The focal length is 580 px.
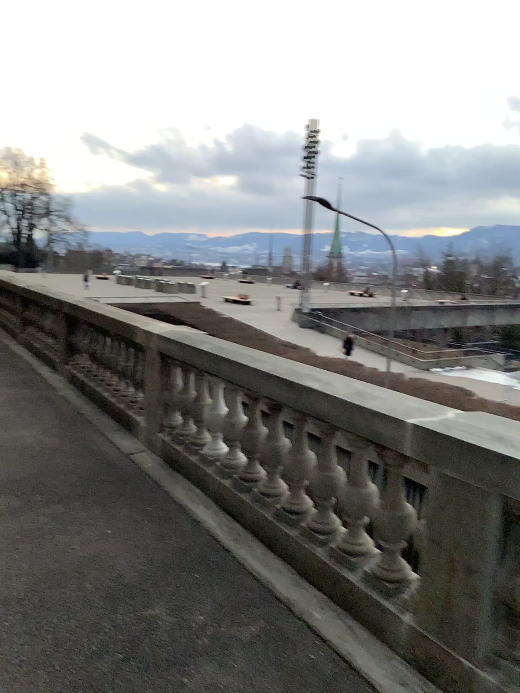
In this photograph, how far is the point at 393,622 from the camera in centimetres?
257

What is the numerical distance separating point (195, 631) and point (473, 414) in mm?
1580

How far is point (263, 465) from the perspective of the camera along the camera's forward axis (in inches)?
146

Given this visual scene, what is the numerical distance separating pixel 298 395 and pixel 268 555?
0.96 meters

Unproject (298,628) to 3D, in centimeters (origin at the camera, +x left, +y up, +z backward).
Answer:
(-18, -136, -271)

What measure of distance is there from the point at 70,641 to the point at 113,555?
2.39ft

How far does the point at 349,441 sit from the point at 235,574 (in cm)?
98

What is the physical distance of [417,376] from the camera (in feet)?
9.97

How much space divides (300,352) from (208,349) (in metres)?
0.81

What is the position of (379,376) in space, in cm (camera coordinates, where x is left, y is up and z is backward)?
(-64, -20, -306)

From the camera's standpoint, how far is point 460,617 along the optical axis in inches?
88.6

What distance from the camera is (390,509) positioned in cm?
269

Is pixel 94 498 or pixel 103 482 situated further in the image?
pixel 103 482

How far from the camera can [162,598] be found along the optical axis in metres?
2.85

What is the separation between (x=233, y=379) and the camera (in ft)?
12.8

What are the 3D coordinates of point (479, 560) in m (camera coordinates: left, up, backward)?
(-0.82, -0.83, -2.15)

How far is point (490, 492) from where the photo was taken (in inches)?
82.8

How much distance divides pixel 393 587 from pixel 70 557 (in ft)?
5.65

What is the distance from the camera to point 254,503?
367cm
